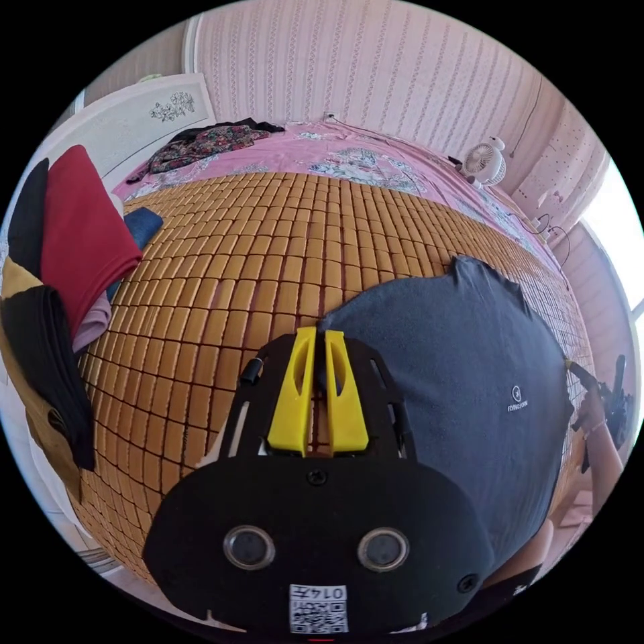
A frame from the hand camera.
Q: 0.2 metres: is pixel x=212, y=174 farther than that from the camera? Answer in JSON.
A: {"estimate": true}
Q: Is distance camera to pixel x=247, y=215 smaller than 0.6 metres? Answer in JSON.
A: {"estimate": true}
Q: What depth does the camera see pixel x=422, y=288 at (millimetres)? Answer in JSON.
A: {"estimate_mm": 209}
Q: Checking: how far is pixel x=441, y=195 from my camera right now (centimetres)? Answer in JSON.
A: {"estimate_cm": 36.9}
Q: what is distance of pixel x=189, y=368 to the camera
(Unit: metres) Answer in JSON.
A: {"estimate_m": 0.143}
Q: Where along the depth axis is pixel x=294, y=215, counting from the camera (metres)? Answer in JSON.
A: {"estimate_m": 0.242}
